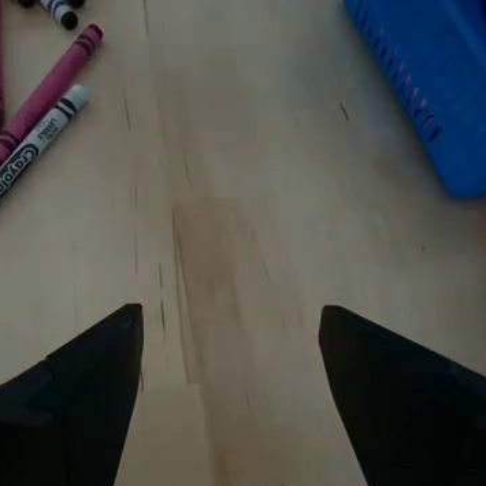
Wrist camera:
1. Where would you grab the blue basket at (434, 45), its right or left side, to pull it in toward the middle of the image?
Left
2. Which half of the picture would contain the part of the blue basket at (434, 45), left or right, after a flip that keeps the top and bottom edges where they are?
Left
